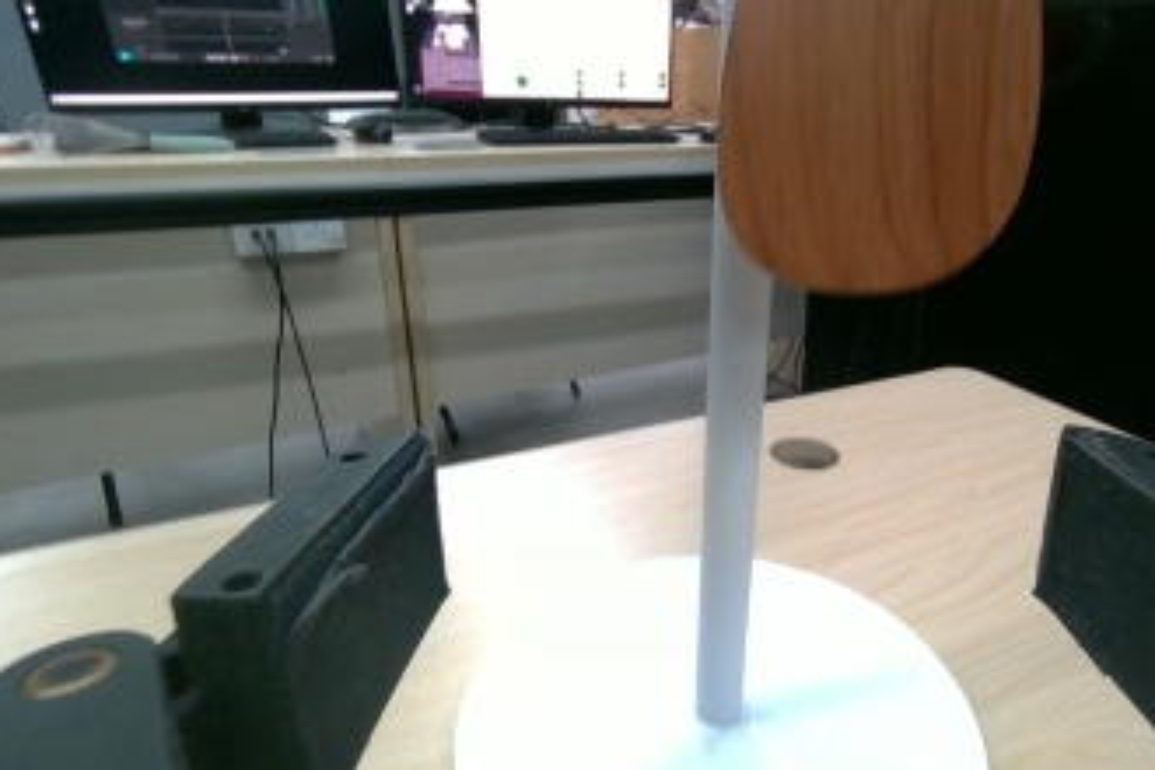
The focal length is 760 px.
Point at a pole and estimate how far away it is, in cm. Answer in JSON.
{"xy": [729, 470], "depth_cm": 25.1}
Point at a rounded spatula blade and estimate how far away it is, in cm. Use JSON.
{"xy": [883, 141], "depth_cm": 17.6}
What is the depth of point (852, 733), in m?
0.301
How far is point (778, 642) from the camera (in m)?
0.345
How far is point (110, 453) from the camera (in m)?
1.311
